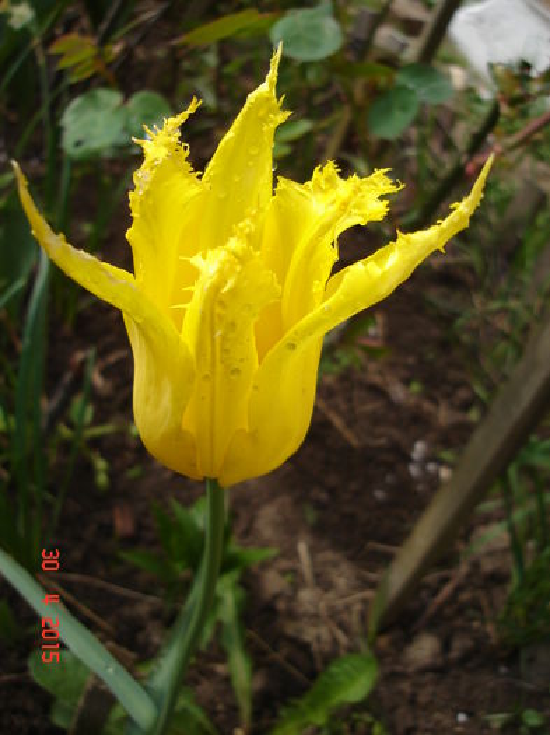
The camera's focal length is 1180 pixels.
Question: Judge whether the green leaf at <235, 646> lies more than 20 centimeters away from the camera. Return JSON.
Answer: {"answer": true}

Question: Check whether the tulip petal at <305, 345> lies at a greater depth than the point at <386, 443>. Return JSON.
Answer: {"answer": false}

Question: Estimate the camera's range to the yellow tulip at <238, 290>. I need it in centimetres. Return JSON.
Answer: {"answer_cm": 21.0}

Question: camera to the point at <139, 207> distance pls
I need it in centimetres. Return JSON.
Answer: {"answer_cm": 22.1}

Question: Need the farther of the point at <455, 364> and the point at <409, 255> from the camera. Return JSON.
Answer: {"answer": "point at <455, 364>"}

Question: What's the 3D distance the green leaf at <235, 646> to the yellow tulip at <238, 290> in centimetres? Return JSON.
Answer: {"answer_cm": 15.9}

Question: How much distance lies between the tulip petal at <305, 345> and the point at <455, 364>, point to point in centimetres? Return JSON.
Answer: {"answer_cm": 24.8}

